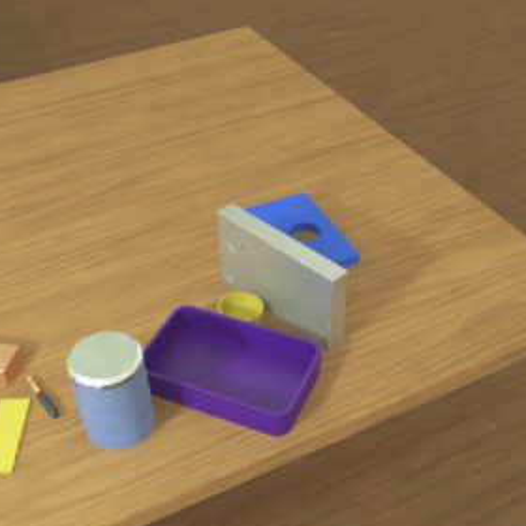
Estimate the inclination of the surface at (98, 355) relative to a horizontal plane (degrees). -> 0
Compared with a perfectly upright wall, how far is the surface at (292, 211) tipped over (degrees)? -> 90
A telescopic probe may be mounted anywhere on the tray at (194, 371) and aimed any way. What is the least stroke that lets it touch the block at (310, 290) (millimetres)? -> 24
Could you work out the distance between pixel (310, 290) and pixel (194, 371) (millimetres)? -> 162
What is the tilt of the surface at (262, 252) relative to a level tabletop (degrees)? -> 89
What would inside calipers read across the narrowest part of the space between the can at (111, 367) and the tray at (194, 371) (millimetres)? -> 13
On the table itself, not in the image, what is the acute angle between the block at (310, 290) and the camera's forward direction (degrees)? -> 44
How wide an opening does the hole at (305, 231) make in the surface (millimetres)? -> 44
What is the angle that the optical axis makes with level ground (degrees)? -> 39
